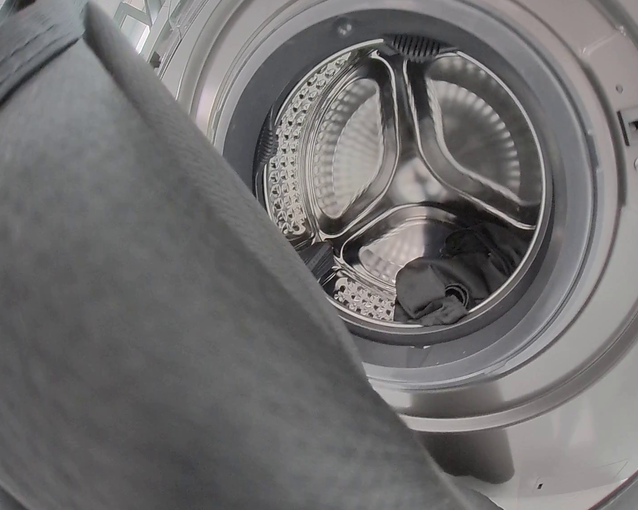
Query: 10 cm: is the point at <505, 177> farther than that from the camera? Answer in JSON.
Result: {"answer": true}
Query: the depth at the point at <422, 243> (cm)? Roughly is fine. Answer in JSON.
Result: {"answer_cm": 44}
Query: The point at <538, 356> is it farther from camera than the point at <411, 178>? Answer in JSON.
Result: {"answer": false}
